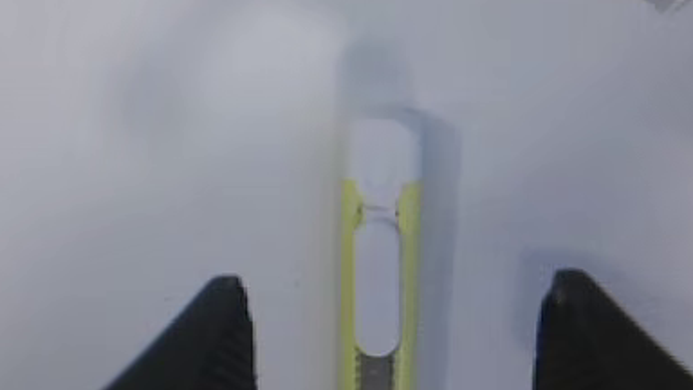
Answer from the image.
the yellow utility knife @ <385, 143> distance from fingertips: 0.05 meters.
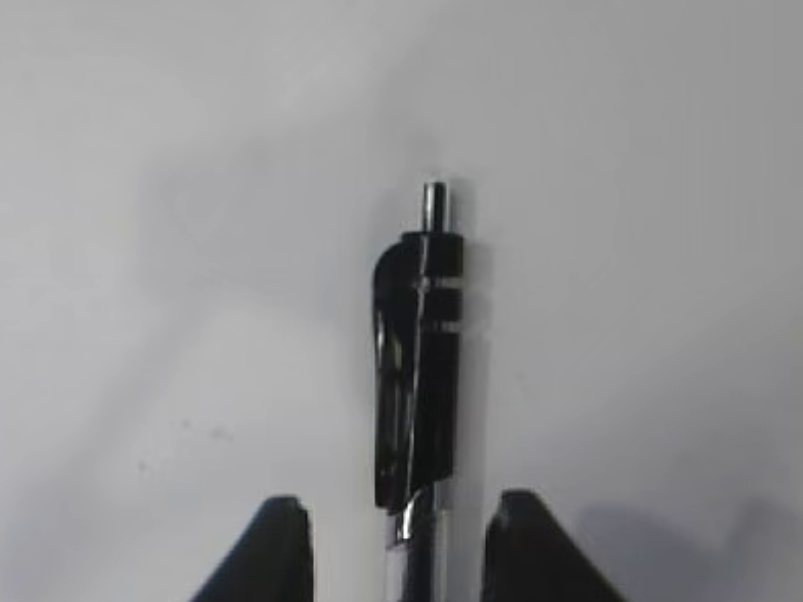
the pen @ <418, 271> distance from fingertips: 0.06 meters.
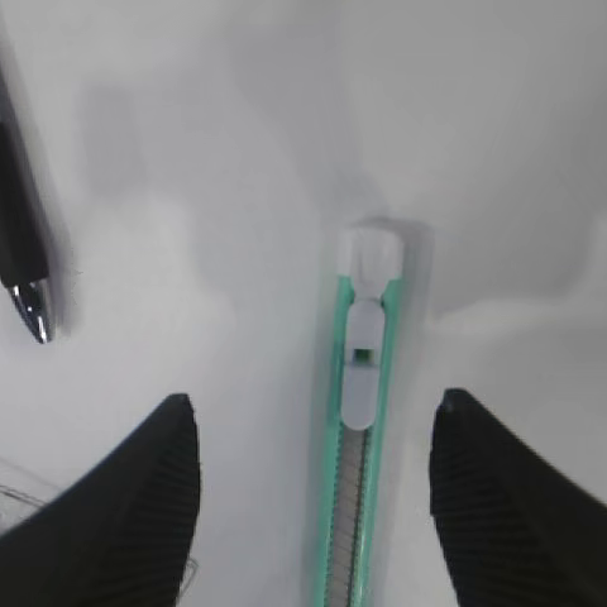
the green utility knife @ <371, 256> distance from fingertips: 0.04 meters.
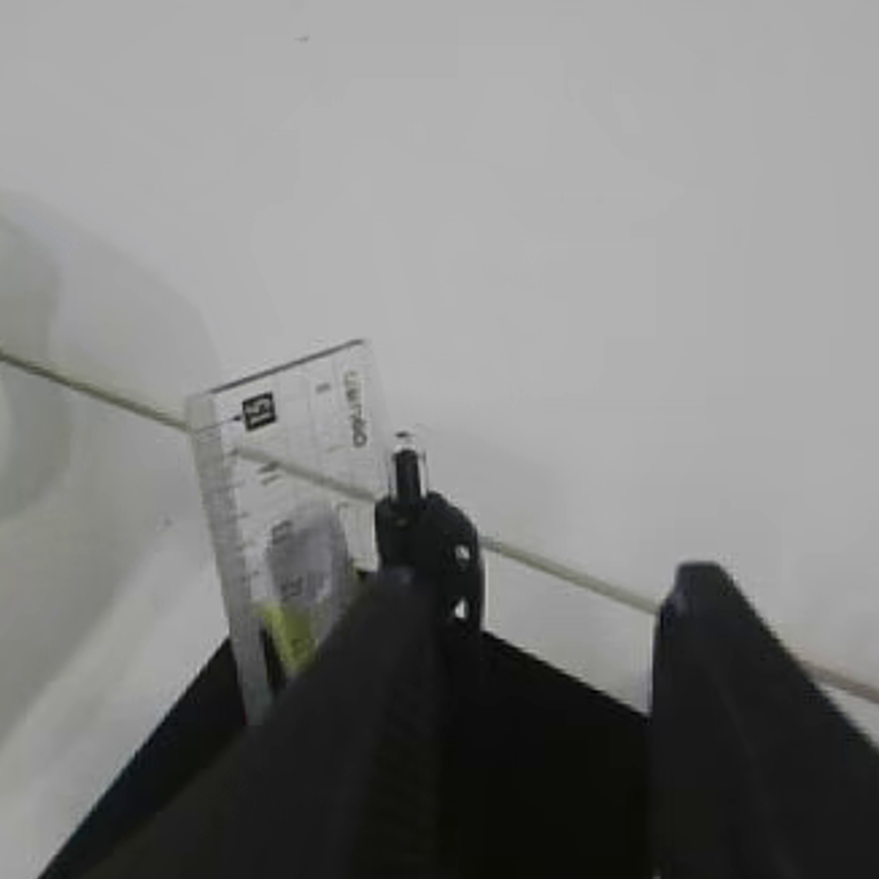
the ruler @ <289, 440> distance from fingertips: 0.08 meters.
